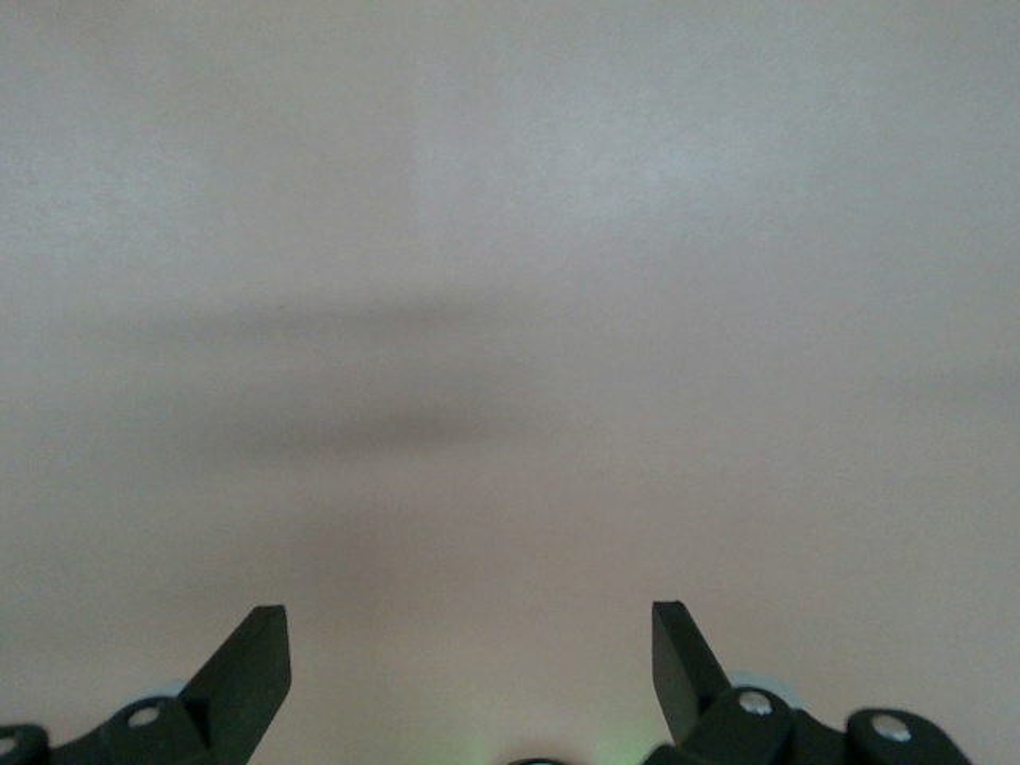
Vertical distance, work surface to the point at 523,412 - 0 cm
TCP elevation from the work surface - 41 cm
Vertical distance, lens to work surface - 55 cm
